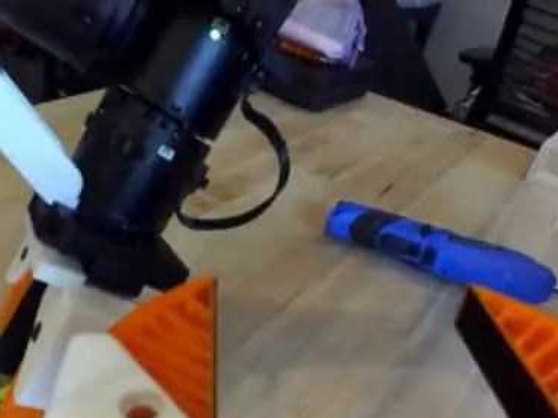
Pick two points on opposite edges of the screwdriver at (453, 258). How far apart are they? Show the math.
Real size: about 4.1 cm
Opposite edges: (446, 280), (460, 237)
Size in the image = sqrt((460 - 446)^2 + (280 - 237)^2) = 45 px
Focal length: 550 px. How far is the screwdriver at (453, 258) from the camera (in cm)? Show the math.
Depth = focal length * real size / size in the image = 550 * 4.1 / 45 = 50.1 cm
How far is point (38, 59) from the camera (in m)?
3.401
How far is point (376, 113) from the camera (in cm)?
88.6
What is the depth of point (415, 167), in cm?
73.7
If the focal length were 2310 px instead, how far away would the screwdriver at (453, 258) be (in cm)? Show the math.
Depth = focal length * real size / size in the image = 2310 * 4.1 / 45 = 210.5 cm
